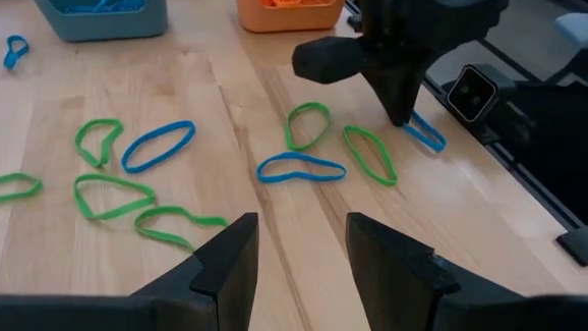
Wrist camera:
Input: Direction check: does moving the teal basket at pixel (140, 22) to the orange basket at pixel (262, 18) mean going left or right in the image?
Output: right
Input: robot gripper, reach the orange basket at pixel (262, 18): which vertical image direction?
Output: up
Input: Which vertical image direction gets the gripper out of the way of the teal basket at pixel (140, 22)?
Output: down
